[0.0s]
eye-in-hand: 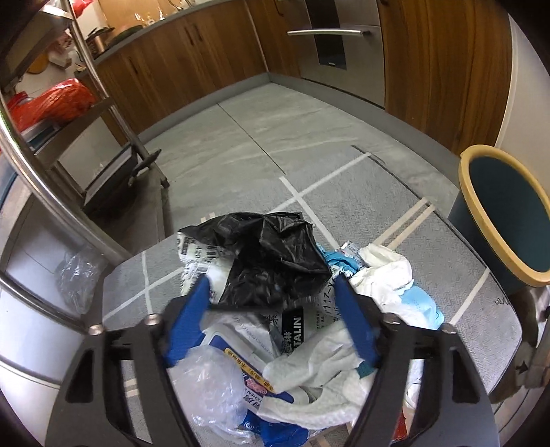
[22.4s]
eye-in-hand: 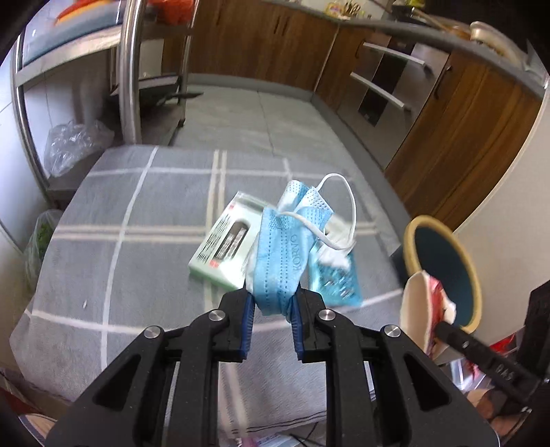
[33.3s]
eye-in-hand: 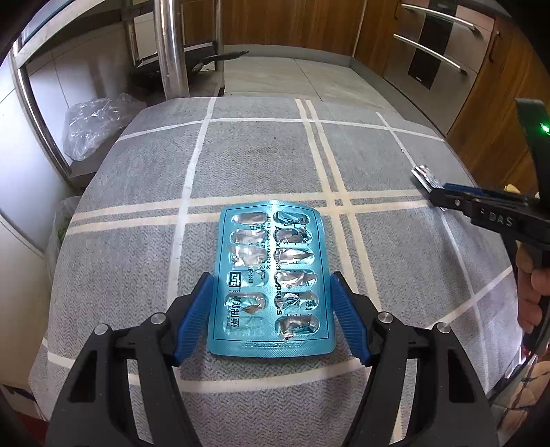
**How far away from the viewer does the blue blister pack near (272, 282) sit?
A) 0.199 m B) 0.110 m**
B

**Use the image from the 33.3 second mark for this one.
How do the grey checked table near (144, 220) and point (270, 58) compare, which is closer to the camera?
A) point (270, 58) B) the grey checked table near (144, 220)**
B

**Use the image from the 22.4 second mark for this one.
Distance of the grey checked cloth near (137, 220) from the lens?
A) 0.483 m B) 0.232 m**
B

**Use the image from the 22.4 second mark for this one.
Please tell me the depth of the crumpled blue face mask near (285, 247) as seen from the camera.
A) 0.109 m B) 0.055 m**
A

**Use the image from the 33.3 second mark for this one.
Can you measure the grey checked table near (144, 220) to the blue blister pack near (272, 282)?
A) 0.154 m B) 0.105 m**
B

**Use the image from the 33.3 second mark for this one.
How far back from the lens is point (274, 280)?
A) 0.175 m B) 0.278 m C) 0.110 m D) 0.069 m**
C

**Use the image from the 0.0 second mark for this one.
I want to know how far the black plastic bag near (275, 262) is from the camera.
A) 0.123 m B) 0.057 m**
A

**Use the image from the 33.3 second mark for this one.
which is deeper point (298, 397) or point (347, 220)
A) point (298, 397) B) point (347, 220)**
B

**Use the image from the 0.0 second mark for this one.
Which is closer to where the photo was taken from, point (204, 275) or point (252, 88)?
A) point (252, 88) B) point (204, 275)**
B

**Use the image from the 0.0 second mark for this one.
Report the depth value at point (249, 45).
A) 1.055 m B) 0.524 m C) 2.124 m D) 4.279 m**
A

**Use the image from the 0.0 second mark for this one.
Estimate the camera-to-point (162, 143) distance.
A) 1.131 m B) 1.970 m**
A

